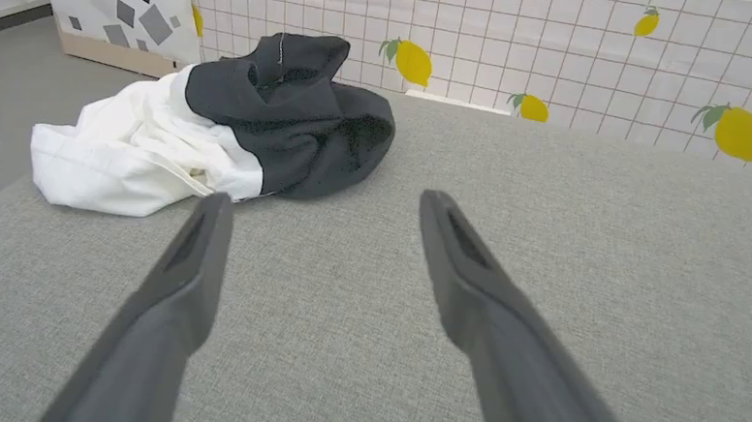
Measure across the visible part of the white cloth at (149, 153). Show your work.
True size ≈ 13.9 cm
Endpoints: (40, 189), (230, 128)
Size in the image = √((230 - 40)² + (189 - 128)²) = 200 px
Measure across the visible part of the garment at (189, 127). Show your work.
True size ≈ 25.9 cm
Endpoints: (31, 145), (388, 105)
Size in the image = √((388 - 31)² + (145 - 105)²) = 359 px
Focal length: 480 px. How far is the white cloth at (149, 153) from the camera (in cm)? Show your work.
Depth = focal length · true size / size in the image = 480 · 13.9 / 200 = 33.4 cm
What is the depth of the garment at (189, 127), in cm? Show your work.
Depth = focal length · true size / size in the image = 480 · 25.9 / 359 = 34.6 cm
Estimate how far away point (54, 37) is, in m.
1.634
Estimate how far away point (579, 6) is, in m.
0.799
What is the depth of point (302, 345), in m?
0.249
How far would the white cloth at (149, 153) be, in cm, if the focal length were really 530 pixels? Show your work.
Depth = focal length · true size / size in the image = 530 · 13.9 / 200 = 36.8 cm
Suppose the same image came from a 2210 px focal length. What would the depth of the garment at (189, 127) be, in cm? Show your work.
Depth = focal length · true size / size in the image = 2210 · 25.9 / 359 = 159.4 cm
